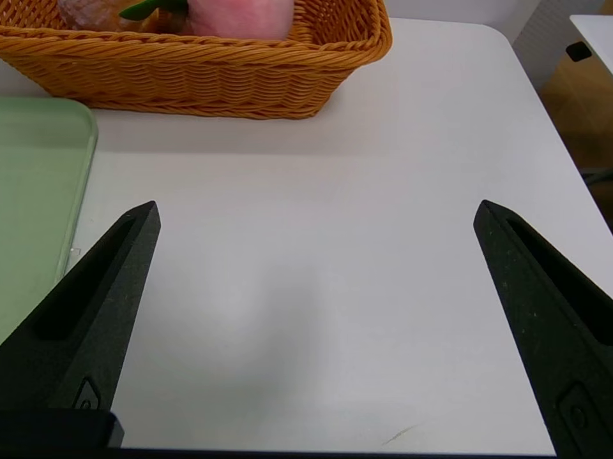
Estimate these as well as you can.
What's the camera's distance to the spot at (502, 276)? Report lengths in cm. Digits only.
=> 11.4
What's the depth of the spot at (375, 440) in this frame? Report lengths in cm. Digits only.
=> 22.8
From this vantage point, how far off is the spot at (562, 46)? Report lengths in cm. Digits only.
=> 145.0
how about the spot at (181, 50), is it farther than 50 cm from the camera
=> no
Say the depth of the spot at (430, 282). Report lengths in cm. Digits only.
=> 29.3
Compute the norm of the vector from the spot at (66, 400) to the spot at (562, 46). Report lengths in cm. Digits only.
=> 177.0
